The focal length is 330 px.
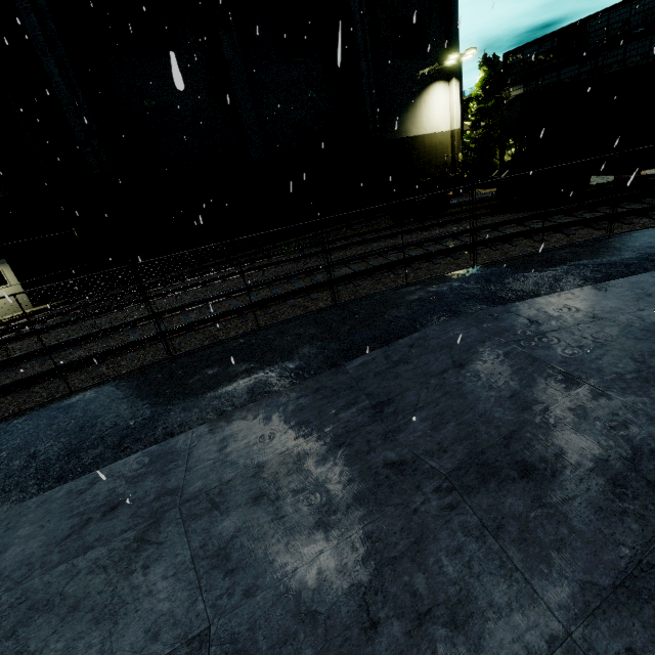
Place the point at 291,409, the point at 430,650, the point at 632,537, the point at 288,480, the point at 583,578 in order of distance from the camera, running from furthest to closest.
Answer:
1. the point at 291,409
2. the point at 288,480
3. the point at 632,537
4. the point at 583,578
5. the point at 430,650

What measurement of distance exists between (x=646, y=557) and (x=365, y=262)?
9874mm

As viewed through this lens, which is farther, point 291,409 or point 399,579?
point 291,409

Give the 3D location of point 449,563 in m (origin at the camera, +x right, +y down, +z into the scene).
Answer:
(0.88, 1.70, 2.36)

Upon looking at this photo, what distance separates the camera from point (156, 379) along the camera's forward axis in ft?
21.1

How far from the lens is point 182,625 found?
91.7 inches

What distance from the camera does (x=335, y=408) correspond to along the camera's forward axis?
423 cm

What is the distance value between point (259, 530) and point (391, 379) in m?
2.51

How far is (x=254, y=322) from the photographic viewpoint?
8.07 meters

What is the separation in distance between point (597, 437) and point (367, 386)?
2.47 metres

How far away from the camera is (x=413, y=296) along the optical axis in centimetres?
782

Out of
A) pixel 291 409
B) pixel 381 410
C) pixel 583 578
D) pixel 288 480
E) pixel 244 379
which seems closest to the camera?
pixel 583 578

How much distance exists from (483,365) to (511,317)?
1.62 m

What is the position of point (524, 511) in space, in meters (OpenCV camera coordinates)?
(1.56, 1.45, 2.59)

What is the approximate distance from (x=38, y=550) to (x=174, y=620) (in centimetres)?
184

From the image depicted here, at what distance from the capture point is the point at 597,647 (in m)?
1.84

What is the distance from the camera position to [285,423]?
4.16m

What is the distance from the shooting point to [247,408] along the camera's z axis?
182 inches

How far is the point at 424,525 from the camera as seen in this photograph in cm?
264

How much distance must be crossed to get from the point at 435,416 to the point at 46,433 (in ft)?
20.1

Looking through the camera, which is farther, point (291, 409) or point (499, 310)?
point (499, 310)

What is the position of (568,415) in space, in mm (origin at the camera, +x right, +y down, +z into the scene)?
(2495, 906, 3391)

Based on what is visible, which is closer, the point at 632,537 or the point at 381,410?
the point at 632,537
